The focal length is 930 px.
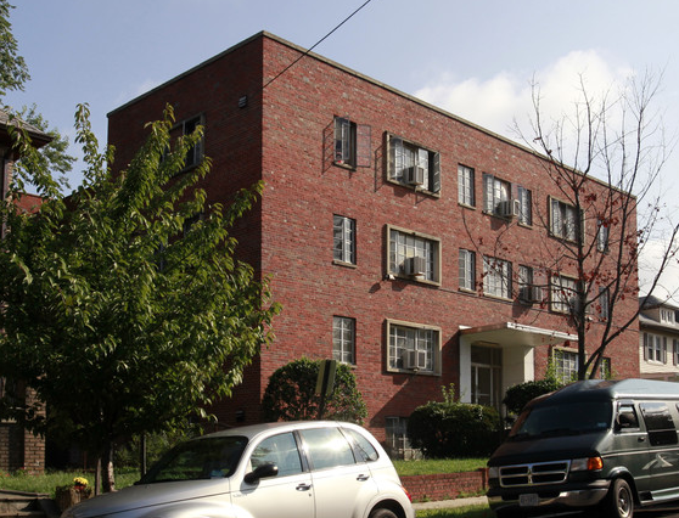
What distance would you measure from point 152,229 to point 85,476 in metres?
8.80

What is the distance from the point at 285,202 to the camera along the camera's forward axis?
25.1 m

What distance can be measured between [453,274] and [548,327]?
5868mm

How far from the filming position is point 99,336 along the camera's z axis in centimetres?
1006

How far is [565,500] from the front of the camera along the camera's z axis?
1296 cm

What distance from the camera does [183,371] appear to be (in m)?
10.5

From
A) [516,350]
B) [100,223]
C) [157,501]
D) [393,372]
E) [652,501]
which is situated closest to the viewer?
[157,501]

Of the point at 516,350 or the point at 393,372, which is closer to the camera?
the point at 393,372

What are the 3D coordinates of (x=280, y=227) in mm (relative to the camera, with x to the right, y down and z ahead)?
(-1562, -815, 24711)

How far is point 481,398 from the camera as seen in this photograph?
31110 millimetres

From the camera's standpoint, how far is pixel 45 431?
424 inches

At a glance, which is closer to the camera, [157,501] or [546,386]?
[157,501]

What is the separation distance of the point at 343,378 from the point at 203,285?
39.9ft

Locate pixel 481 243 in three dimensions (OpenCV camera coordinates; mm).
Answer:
(4706, -497, 31240)

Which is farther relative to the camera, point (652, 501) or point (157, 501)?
point (652, 501)

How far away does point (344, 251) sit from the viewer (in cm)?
2656

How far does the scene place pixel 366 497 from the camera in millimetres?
10197

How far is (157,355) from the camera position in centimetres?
1037

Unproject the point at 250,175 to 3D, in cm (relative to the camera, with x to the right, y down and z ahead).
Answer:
(-238, -221, 2493)

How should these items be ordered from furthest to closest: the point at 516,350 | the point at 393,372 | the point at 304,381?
1. the point at 516,350
2. the point at 393,372
3. the point at 304,381

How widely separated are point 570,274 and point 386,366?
1130 cm

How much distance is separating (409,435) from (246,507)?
1795cm

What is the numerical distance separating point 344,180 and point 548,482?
14930 millimetres
